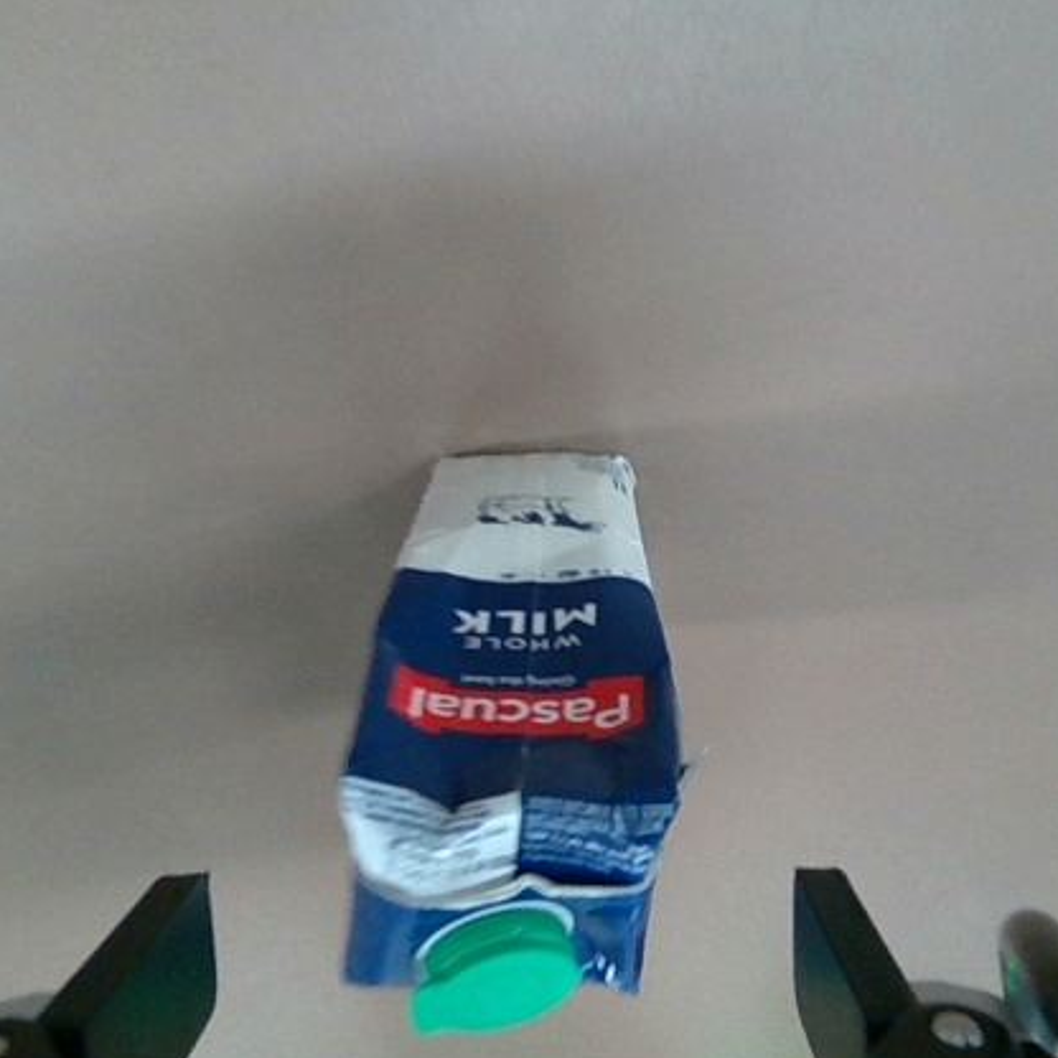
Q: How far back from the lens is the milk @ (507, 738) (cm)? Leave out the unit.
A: 18.9
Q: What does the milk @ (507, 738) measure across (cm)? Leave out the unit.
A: 6.3
